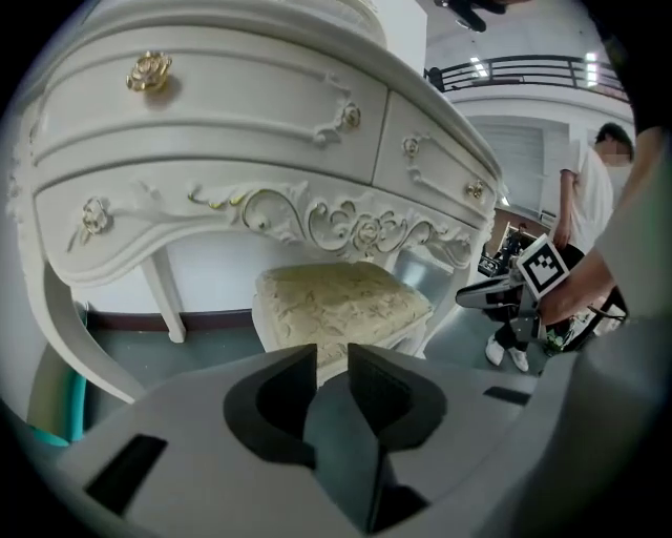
Compute the depth of point (191, 255) in camera coordinates. Answer in m. Answer: It's about 0.409 metres away.
please estimate depth for point (248, 301)
Answer in m. Answer: Roughly 0.578 metres from the viewpoint.
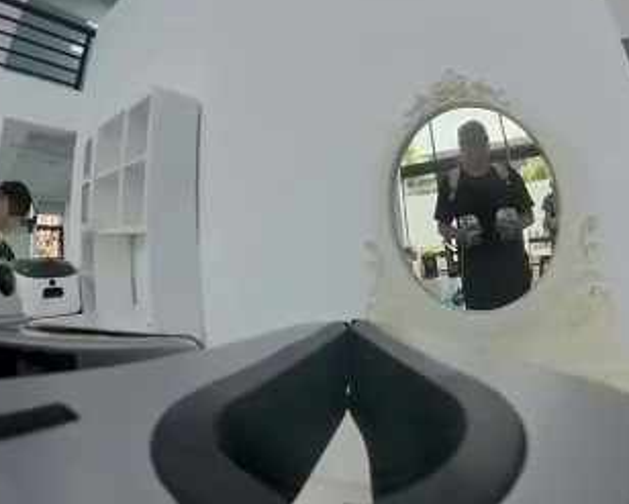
Compute the depth of point (389, 245) in camera coordinates. Answer in m. Answer: It's about 0.859 metres away.
please estimate depth for point (595, 1)
Answer in m. Answer: Roughly 0.442 metres from the viewpoint.
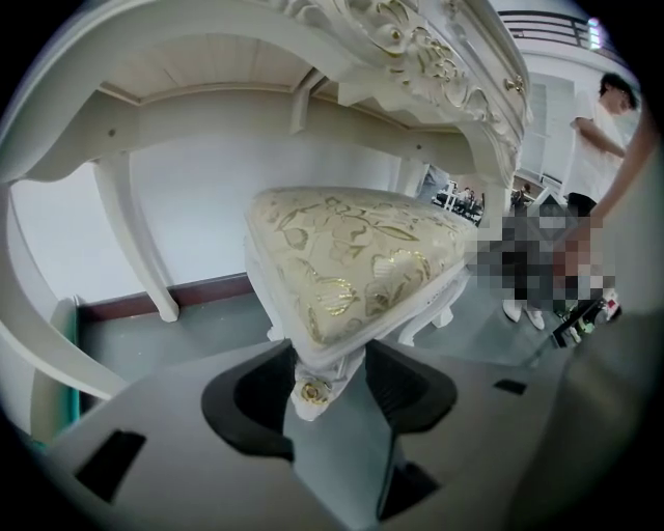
Compute the depth of point (348, 402) in camera coordinates. Answer in m. Answer: It's about 0.304 metres away.
please estimate depth for point (404, 351)
Answer in m. Answer: Roughly 0.069 metres from the viewpoint.
